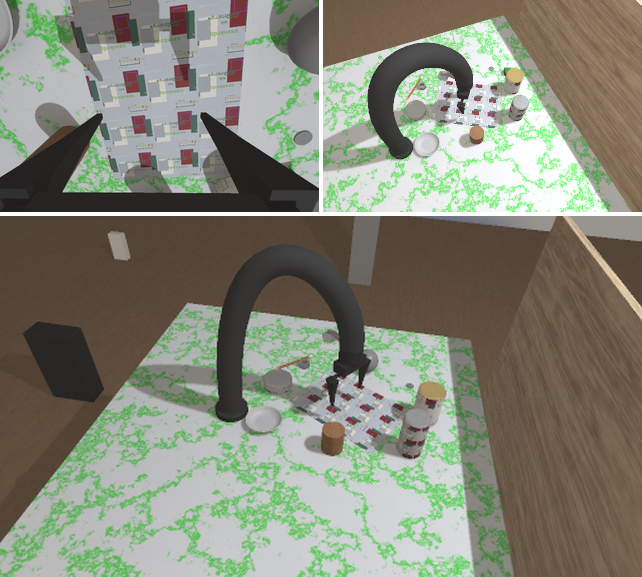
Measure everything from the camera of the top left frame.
Can you tell me the distance from the gripper's fingers to the coin at (x=302, y=138) in millimeters? A rough figure will do. Don't use digits.
Two hundred thirty-nine millimetres.
Right or left: which way to slide the gripper toward the sheet of paper at (x=163, y=66)?
Right.
Along the approach direction, how far must the gripper still advance to reach the sheet of paper at (x=163, y=66) in millimeters? A rough figure will do. Don't use digits.
Forty-seven millimetres.
Vertical offset of the sheet of paper at (x=163, y=66) w.r.t. gripper axis, end-effector frame. [millimeters] A rough figure will do. Don't use digits.
Forty-seven millimetres up.
